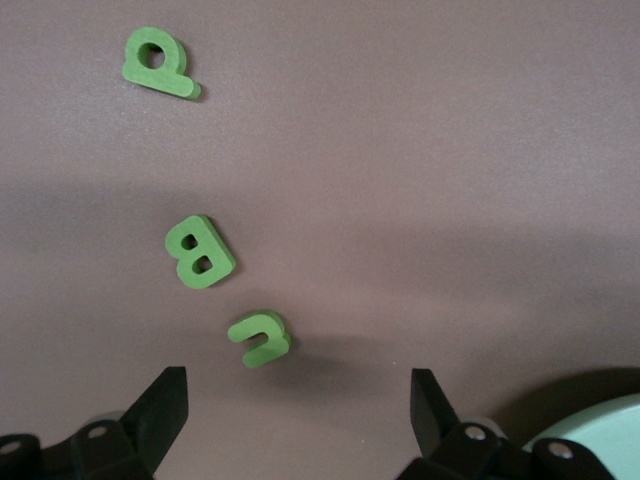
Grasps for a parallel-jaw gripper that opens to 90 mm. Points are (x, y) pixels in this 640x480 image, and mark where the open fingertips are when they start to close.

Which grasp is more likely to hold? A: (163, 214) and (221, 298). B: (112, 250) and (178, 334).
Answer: A

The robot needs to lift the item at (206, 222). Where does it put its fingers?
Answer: [[161, 277], [242, 225]]

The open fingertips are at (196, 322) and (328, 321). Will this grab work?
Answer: Yes

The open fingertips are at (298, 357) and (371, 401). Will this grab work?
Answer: No

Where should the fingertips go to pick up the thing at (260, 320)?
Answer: [[220, 353], [304, 314]]

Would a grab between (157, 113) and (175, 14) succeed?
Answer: Yes

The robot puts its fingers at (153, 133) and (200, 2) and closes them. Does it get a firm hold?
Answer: Yes

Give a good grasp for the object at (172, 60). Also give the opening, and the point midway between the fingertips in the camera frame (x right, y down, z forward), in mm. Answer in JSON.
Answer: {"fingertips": [[156, 117], [179, 11]], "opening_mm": 46, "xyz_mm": [-68, -79, 169]}

